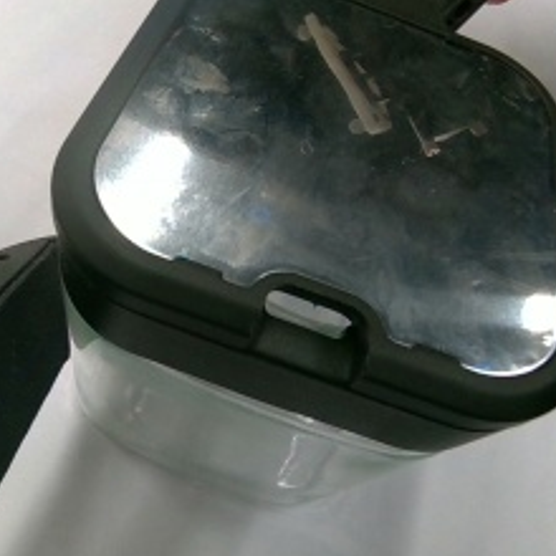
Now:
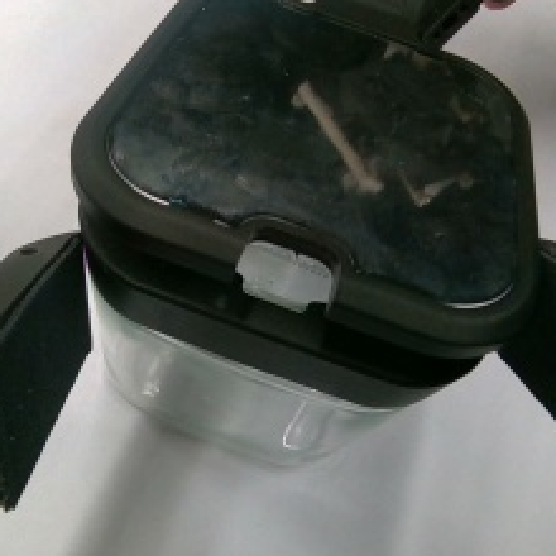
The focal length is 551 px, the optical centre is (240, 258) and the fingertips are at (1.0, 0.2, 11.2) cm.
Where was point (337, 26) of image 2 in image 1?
[355, 11]
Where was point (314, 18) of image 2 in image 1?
[329, 1]
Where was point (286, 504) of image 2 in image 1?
[282, 547]
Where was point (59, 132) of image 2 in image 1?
[24, 127]
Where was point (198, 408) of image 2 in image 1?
[186, 444]
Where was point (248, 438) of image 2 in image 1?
[241, 475]
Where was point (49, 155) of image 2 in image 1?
[13, 154]
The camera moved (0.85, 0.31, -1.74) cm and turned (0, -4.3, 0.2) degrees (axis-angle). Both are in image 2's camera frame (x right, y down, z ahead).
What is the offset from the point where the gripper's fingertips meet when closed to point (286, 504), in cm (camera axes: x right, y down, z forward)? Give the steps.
Match in image 1: (282, 547)
Lens distortion: small
Without the rotation = (282, 547) rotated by (0, 4.3, -0.2) degrees = (325, 549)
Shift in y = 549 - 504 = 45 px
Pixels from centre = 549 - 258 = 291 px
Depth = (focal length * move down - pixels from centre * move ahead) / shift = (551 * 0.31 - 291 * (-1.74)) / 45 = (170.81 - (-506.34)) / 45 = 677.15 / 45 = 15.0 cm
Right of the camera = (x - centre x) * depth / focal length = (286 - 240) * 15.0 / 551 = 1.3 cm
Down from the camera = (y - centre y) * depth / focal length = (504 - 258) * 15.0 / 551 = 6.7 cm
Offset = (right, down, depth) - fingertips = (1.3, 6.7, 15.0) - (1.0, 0.2, 11.2) = (0.3, 6.5, 3.8) cm
Between the fingers? no
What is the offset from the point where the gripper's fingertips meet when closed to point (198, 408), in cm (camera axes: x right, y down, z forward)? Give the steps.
Match in image 1: (186, 444)
Lens distortion: small
Without the rotation = (186, 444) rotated by (0, 4.3, -0.2) degrees = (228, 443)
Shift in y = 443 - 408 = 35 px
Pixels from centre = 443 - 258 = 185 px
Depth = (focal length * move down - pixels from centre * move ahead) / shift = (551 * 0.31 - 185 * (-1.74)) / 35 = (170.81 - (-321.9)) / 35 = 492.71 / 35 = 14.1 cm
Right of the camera = (x - centre x) * depth / focal length = (198 - 240) * 14.1 / 551 = -1.1 cm
Down from the camera = (y - centre y) * depth / focal length = (408 - 258) * 14.1 / 551 = 3.8 cm
Offset = (right, down, depth) - fingertips = (-1.1, 3.8, 14.1) - (1.0, 0.2, 11.2) = (-2.1, 3.6, 2.9) cm
Between the fingers? no
